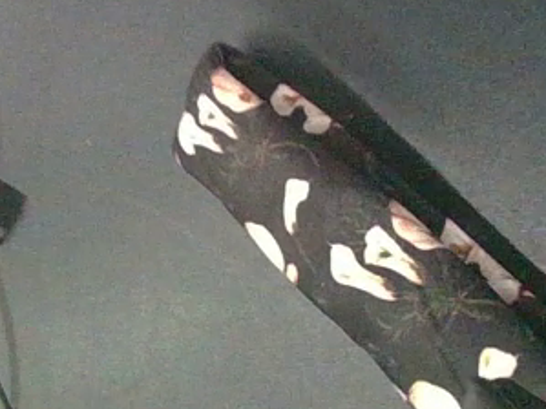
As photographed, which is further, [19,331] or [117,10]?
[19,331]

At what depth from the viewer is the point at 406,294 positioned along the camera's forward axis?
0.151 meters

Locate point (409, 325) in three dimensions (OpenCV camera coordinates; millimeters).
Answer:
(28, 25, 151)

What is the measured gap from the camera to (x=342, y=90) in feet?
0.569

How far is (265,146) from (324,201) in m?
0.020

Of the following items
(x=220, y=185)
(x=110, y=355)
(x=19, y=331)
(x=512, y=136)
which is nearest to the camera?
(x=512, y=136)

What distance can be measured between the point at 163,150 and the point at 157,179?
0.41 inches

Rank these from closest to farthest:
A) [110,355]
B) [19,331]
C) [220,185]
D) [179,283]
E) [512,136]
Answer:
[512,136] < [220,185] < [179,283] < [110,355] < [19,331]

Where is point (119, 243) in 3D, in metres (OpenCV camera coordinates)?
(-0.056, 0.014, 0.260)

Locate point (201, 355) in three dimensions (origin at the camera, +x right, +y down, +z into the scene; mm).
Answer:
(-23, 48, 228)

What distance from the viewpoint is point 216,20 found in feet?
0.674

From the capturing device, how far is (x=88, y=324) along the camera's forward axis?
0.286 meters

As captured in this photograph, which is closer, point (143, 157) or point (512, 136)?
point (512, 136)

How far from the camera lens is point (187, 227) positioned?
22.7 cm

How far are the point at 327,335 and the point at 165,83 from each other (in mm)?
97

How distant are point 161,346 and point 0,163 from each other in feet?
0.499

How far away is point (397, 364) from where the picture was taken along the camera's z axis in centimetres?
15.6

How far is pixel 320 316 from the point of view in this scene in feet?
0.612

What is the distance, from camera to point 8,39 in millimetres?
321

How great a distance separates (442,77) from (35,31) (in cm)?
20.6

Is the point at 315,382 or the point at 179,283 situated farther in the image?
the point at 179,283

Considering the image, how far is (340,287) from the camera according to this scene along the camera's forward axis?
0.530 ft

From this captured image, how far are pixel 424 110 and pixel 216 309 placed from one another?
0.312 feet
